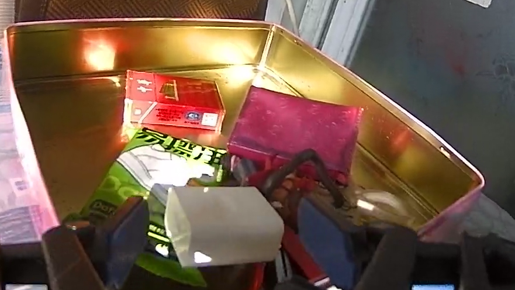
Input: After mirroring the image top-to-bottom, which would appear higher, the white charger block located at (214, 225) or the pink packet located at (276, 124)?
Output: The white charger block
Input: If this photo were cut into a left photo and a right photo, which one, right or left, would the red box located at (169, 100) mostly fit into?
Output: Left
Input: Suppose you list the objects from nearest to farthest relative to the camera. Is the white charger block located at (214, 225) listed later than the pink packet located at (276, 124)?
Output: No
